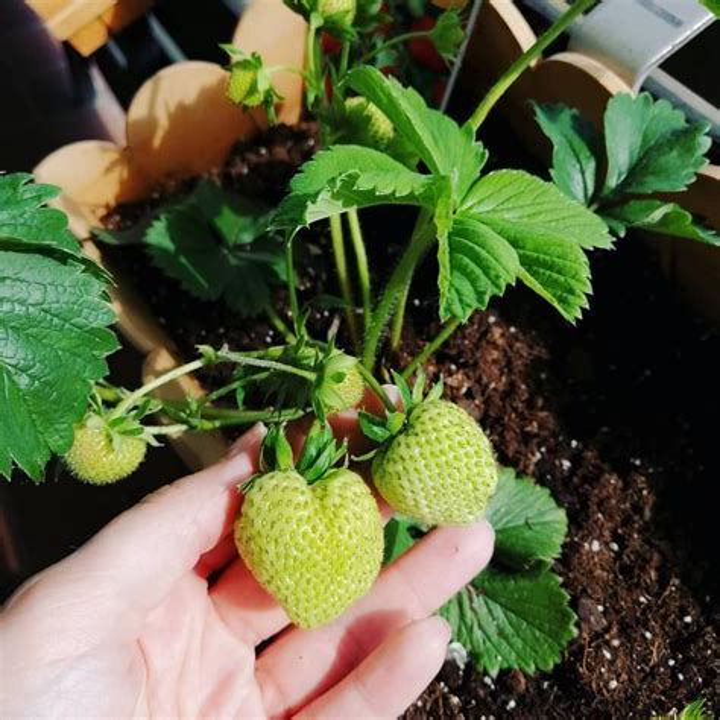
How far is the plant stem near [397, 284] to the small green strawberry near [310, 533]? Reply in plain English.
The small green strawberry near [310, 533] lies at a distance from the plant stem near [397, 284] of about 77 mm.
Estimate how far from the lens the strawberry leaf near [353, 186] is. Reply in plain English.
Seen from the camera, the strawberry leaf near [353, 186] lies at a depth of 351 mm.
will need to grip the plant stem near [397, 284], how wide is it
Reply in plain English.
The true width of the plant stem near [397, 284] is 4 mm.
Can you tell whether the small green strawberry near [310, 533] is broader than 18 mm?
Yes
